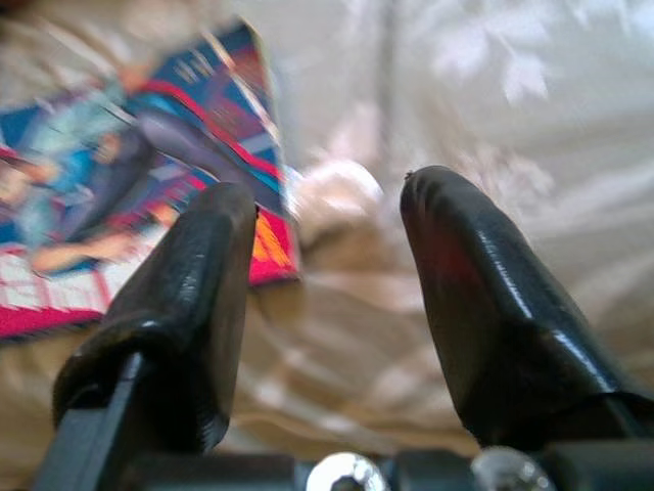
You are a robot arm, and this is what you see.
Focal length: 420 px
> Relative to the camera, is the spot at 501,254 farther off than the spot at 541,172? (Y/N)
N
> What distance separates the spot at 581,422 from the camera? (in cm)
6.1cm
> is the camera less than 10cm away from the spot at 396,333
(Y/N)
N
